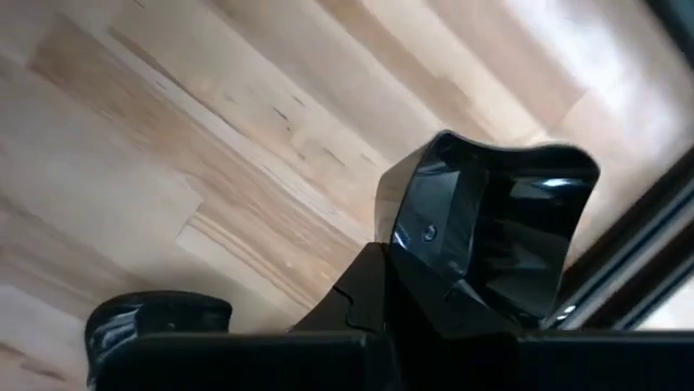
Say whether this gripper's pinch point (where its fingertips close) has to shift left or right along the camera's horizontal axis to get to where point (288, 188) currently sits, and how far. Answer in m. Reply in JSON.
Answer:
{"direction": "left", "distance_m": 0.055}

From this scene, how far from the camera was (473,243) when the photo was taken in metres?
0.136

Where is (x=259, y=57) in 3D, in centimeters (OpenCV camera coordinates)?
(-5.8, -8.5, 21.5)

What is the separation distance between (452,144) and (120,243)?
0.747ft

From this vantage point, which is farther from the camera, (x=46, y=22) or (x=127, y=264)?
(x=127, y=264)

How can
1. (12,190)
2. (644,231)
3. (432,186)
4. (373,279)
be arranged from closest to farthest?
1. (373,279)
2. (432,186)
3. (12,190)
4. (644,231)

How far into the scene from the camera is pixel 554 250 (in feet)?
0.440

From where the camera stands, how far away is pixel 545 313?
5.43 inches

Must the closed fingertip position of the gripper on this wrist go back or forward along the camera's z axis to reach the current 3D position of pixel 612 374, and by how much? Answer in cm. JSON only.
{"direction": "back", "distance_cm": 7.3}

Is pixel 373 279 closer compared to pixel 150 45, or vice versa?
pixel 373 279

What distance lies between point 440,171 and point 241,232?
0.555 feet

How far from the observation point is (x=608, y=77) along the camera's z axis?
251 millimetres

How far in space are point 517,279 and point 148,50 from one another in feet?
0.753

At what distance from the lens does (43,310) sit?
0.241 metres

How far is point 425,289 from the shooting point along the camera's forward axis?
0.242 ft

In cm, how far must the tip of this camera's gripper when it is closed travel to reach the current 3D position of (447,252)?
3.1

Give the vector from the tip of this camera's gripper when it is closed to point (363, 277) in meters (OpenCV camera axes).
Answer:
(-0.008, 0.000, -0.029)

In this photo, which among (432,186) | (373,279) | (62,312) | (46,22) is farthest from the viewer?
(62,312)

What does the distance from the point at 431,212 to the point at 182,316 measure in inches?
7.96

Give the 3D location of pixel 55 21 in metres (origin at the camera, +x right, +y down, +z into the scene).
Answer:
(-0.165, -0.097, 0.193)

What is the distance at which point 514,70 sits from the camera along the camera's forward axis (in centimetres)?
24.0

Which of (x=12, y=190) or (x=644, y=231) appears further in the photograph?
(x=644, y=231)

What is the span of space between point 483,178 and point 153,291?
9.23 inches

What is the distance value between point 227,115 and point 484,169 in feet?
0.536

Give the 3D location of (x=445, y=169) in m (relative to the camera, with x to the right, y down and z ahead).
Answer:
(0.031, -0.009, 0.121)

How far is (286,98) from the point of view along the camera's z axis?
22.4 centimetres

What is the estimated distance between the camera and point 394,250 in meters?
0.098
